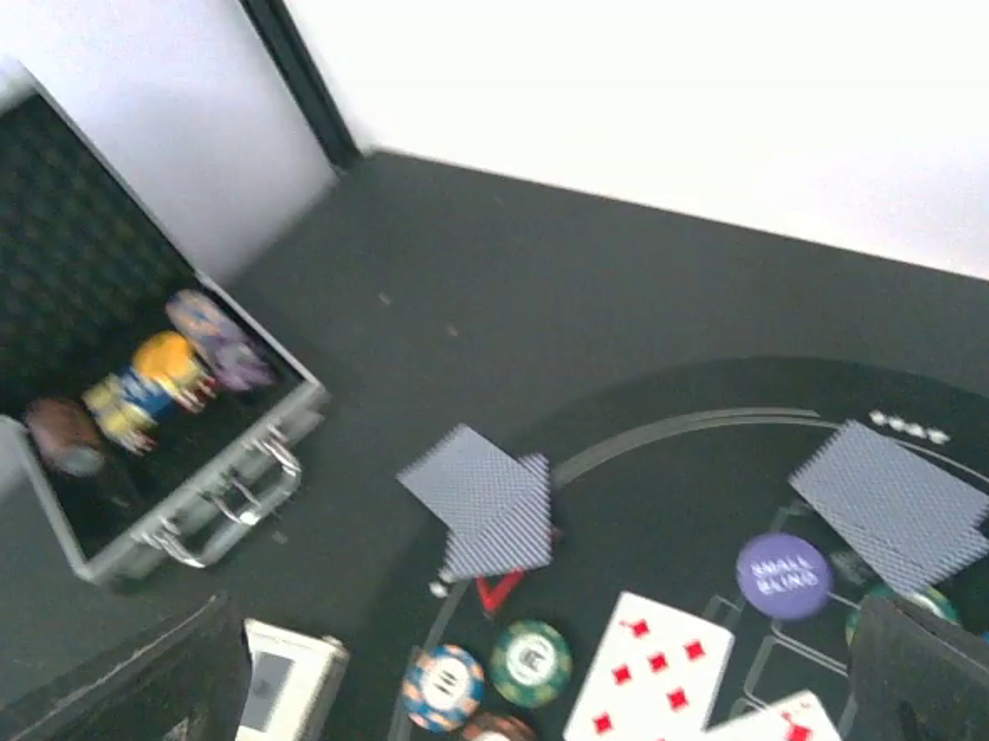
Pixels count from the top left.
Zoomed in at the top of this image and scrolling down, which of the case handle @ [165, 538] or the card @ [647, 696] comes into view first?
the case handle

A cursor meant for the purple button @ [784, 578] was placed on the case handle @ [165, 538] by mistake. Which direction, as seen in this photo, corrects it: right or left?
right

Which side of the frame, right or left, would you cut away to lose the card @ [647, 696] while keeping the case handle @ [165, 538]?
right

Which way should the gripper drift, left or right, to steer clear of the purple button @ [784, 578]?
left

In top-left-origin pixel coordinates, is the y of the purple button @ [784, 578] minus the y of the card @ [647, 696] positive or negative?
negative

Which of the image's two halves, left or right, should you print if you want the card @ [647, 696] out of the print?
left

